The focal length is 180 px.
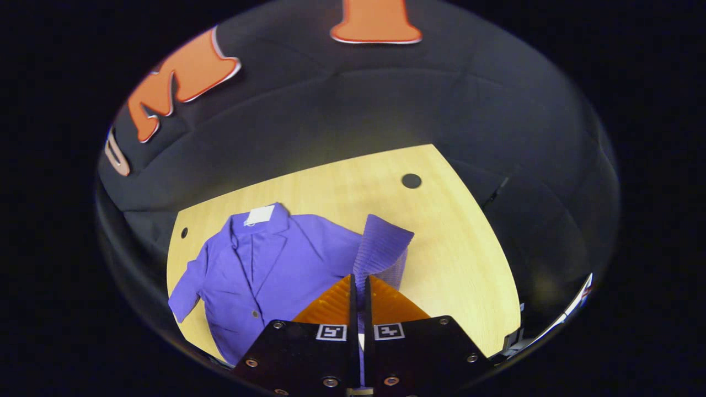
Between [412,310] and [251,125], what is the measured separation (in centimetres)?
41.1

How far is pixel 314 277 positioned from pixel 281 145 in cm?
34.3

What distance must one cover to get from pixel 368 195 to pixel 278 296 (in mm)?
331

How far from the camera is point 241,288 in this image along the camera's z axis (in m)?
0.289

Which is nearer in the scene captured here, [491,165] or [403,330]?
[403,330]

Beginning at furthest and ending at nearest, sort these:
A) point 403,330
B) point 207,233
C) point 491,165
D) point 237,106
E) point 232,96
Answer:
point 491,165 > point 207,233 > point 237,106 > point 232,96 > point 403,330

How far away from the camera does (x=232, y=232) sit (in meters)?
0.398

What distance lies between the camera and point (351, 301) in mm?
97

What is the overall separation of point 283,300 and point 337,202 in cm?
28.1

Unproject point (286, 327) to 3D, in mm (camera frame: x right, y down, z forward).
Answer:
(-33, 68, 61)

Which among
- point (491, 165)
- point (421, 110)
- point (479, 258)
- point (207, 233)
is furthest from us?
point (491, 165)

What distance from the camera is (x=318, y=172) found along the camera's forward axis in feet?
1.654

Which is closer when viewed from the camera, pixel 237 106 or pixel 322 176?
pixel 237 106

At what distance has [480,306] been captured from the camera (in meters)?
0.217

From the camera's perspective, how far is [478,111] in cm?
33.8

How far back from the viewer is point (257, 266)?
33.0 centimetres

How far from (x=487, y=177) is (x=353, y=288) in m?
0.711

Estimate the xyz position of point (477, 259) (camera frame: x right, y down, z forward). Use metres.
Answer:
(0.255, 0.132, 0.284)

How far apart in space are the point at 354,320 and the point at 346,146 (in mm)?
451

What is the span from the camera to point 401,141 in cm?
47.5

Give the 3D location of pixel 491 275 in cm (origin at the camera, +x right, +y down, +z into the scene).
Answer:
(28.2, 16.7, 25.4)

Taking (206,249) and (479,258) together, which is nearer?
(479,258)

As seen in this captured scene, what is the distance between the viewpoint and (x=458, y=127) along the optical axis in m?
0.412
